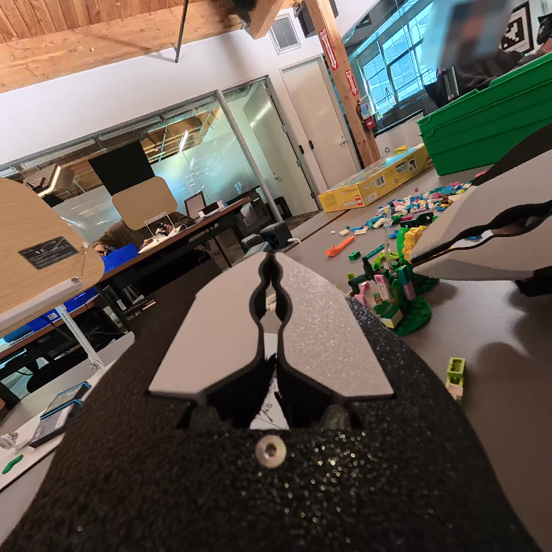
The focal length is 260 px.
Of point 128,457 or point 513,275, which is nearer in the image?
point 128,457

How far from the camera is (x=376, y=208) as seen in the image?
1.943ft

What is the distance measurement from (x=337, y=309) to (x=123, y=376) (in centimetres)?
6.8

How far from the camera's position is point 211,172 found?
3.99 metres

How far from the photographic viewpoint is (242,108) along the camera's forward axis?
435.0cm

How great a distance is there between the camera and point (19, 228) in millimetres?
391

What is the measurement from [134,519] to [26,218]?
0.55 metres

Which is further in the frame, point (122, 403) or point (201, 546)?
point (122, 403)

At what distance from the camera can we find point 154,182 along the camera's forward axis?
5.120 feet

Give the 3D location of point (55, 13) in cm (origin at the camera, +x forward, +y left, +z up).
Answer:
(263.0, 238.1, 282.5)

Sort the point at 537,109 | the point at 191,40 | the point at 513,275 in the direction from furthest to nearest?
1. the point at 191,40
2. the point at 537,109
3. the point at 513,275

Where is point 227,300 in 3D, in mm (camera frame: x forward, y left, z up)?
(93, 18, -9)

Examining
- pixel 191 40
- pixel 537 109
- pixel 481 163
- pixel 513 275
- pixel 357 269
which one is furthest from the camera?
pixel 191 40

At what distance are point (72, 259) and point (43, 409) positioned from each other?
27.1 centimetres

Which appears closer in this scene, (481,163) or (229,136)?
(481,163)

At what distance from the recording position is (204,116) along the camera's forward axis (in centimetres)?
394.4

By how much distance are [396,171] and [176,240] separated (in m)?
1.39

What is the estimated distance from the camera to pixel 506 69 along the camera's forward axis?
5.712 feet

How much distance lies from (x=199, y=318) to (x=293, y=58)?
5.70 metres

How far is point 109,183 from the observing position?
1426mm

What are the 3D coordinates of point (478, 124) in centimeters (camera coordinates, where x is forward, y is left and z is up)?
(47.3, -36.5, 27.6)

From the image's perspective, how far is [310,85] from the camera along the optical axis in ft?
15.11

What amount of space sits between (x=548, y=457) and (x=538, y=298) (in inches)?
4.73
